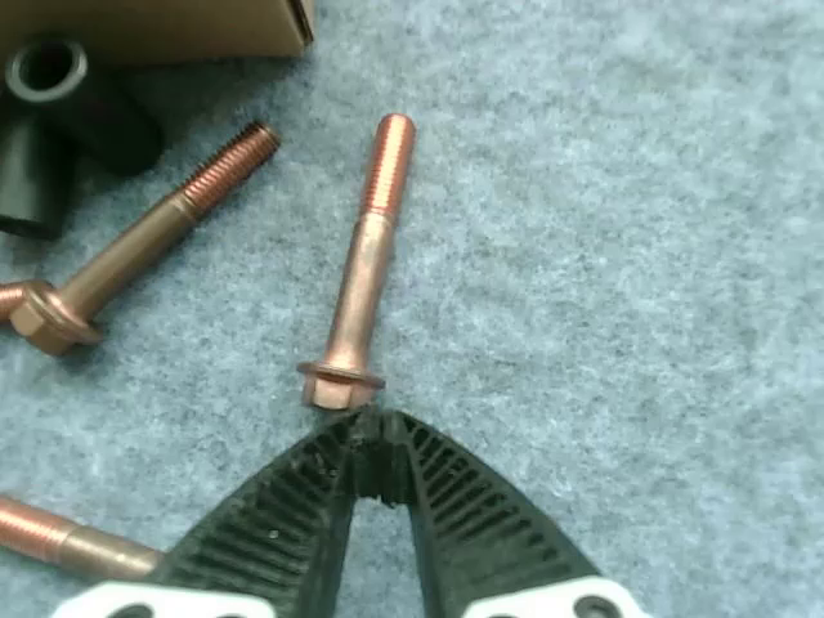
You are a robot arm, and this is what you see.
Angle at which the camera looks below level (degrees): 80
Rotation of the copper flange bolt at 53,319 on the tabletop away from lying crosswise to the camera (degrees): 41
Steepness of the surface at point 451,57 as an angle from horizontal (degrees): 0
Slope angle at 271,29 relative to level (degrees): 89
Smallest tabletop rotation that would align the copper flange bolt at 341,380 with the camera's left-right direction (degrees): 83
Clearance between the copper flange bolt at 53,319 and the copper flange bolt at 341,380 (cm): 2.4
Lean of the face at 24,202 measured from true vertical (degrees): 57
